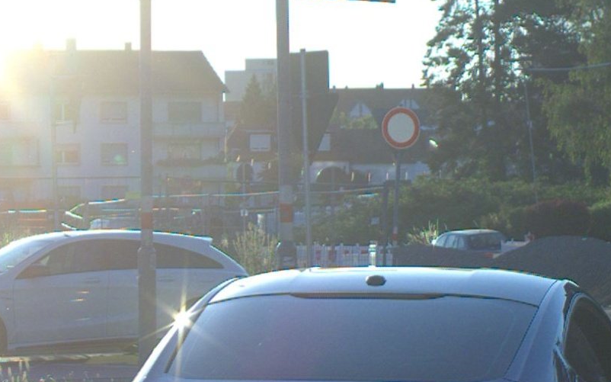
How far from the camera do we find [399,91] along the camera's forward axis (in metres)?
37.8

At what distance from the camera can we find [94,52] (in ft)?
109

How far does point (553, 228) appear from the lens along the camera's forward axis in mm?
73489

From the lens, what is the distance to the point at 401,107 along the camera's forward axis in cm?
3741

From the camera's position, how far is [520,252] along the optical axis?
238ft

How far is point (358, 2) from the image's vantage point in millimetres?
21449

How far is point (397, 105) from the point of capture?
37518 millimetres

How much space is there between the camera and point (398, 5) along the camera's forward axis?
71.0 feet
